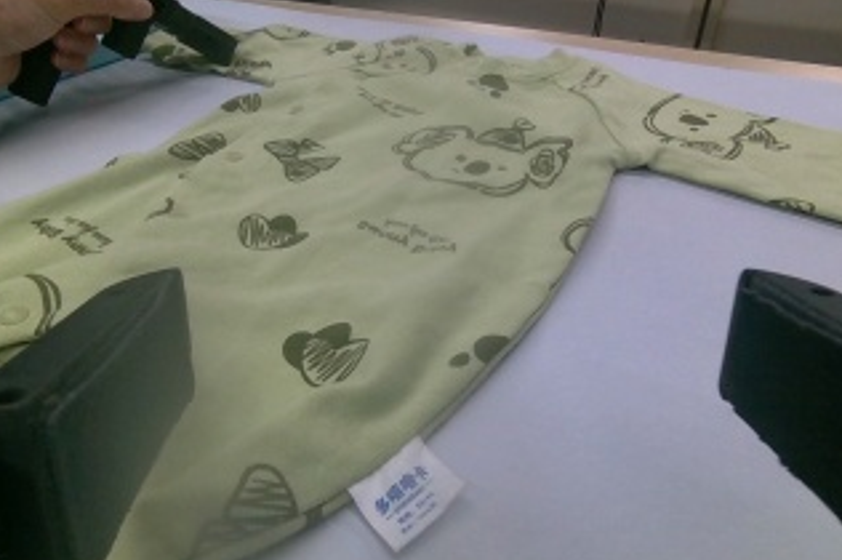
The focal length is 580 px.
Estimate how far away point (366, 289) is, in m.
0.218
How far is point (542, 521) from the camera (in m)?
0.148
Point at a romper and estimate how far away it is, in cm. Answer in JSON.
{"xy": [398, 201], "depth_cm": 27.2}
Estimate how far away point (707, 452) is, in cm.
16.2
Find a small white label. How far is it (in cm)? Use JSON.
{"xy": [403, 494], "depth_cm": 15.3}
